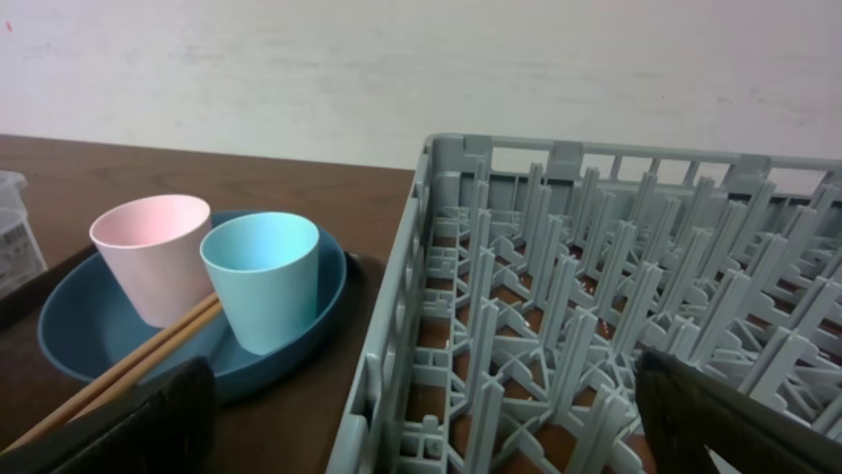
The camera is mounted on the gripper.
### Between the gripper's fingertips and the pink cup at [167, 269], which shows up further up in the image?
The pink cup at [167, 269]

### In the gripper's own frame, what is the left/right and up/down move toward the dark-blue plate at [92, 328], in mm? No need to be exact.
Left by 234 millimetres and down by 116 millimetres

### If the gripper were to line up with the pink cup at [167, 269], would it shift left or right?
Left

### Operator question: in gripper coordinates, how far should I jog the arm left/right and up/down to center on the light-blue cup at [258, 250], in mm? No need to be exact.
Left by 118 millimetres and down by 70 millimetres

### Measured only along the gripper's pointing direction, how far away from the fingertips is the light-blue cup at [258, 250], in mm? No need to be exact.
208 millimetres

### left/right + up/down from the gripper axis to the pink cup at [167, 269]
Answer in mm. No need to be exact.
Left by 172 millimetres and down by 70 millimetres

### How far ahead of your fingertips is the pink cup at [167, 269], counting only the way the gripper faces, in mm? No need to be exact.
181 millimetres

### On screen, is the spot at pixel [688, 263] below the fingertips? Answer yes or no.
No

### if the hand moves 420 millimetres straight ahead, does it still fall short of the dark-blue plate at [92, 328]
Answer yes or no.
No

